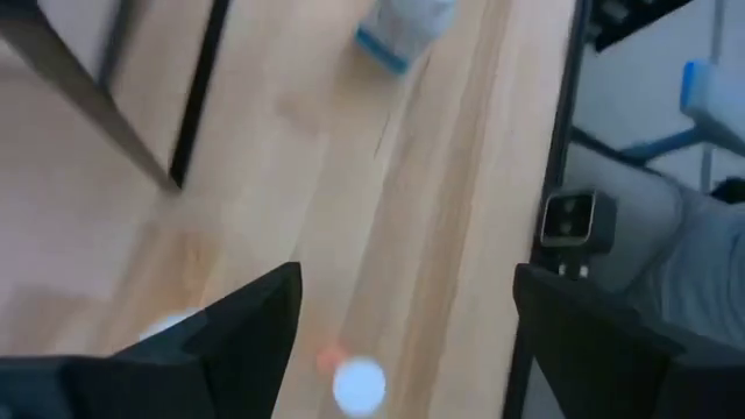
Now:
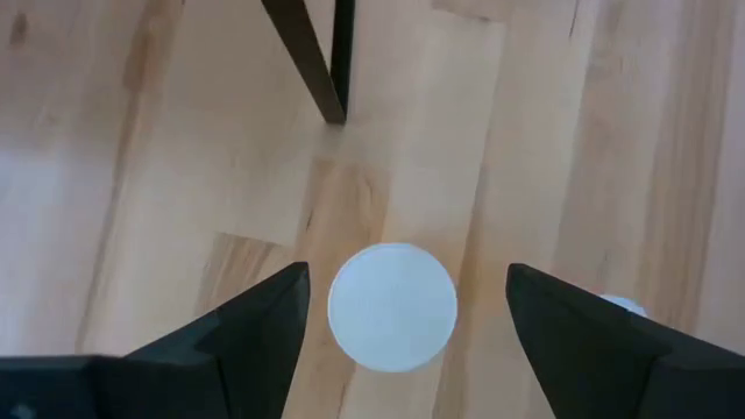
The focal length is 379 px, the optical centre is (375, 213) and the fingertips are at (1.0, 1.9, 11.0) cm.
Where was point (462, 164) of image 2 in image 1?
[281, 240]
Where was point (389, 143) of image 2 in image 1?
[220, 216]
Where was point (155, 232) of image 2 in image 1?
out of view
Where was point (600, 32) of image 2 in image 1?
[396, 154]
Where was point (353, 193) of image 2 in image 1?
[180, 257]
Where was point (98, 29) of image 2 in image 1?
out of view
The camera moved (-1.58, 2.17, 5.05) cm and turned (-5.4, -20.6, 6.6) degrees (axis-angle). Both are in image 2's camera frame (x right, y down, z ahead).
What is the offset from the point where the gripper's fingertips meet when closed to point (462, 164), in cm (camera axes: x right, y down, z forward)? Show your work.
Same point in image 1: (281, 240)
Lens distortion: small
Without the rotation = (281, 240) rotated by (5.4, 20.6, -6.6) degrees = (421, 206)
Parallax in y = 206 − 164 = 42 px
Pixels from centre = 206 − 213 = -7 px
Depth = (focal length × move down − pixels from centre × move ahead) / parallax = (379 × 2.17 − (-7) × 5.05) / 42 = (822.43 − (-35.35)) / 42 = 857.78 / 42 = 20.4 cm
Right of the camera = (x − centre x) × depth / focal length = (462 − 375) × 20.4 / 379 = 4.7 cm
Down from the camera = (y − centre y) × depth / focal length = (164 − 213) × 20.4 / 379 = -2.6 cm
Offset = (right, down, depth) − fingertips = (4.7, -2.6, 20.4) − (1.0, 1.9, 11.0) = (3.7, -4.5, 9.4) cm
Between the fingers? no
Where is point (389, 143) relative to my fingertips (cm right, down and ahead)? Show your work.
Same point in image 1: (220, 216)
Lens distortion: small
Without the rotation = (220, 216) rotated by (5.4, 20.6, -6.6) degrees = (363, 190)
Parallax in y = 190 − 143 = 47 px
Pixels from centre = 190 − 213 = -23 px
Depth = (focal length × move down − pixels from centre × move ahead) / parallax = (379 × 2.17 − (-23) × 5.05) / 47 = (822.43 − (-116.15)) / 47 = 938.58 / 47 = 20.0 cm
Right of the camera = (x − centre x) × depth / focal length = (389 − 375) × 20.0 / 379 = 0.7 cm
Down from the camera = (y − centre y) × depth / focal length = (143 − 213) × 20.0 / 379 = -3.7 cm
Offset = (right, down, depth) − fingertips = (0.7, -3.7, 20.0) − (1.0, 1.9, 11.0) = (-0.3, -5.6, 9.0) cm
Between the fingers? no
